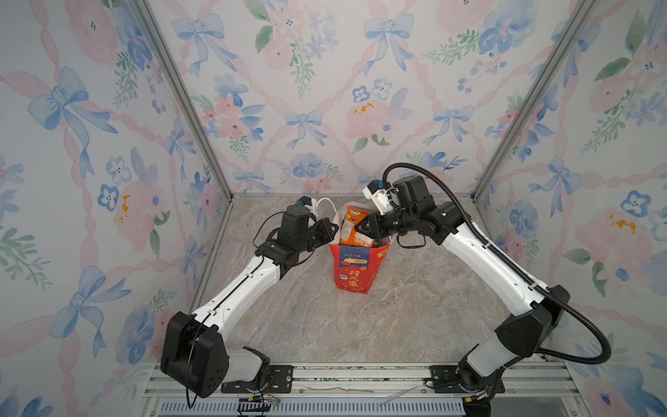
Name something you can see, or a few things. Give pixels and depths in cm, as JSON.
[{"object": "aluminium base rail", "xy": [320, 390], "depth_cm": 74.1}]
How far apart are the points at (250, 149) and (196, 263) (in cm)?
50.3
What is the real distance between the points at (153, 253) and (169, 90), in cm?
53.0
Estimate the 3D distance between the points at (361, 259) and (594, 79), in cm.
79.8
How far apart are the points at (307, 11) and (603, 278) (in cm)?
106.8
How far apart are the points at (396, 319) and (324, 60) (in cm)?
88.2
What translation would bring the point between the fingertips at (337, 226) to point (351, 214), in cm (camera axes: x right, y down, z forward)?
4.3, -3.5, -0.7
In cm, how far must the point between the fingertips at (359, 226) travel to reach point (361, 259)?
9.9
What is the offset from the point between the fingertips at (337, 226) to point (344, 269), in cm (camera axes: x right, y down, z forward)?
2.2, 13.4, 0.4
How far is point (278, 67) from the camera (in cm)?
84.8
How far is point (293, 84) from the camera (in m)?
0.890
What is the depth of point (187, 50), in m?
0.799
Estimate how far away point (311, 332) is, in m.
0.841
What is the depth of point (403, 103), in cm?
93.9
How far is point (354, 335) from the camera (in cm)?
83.6
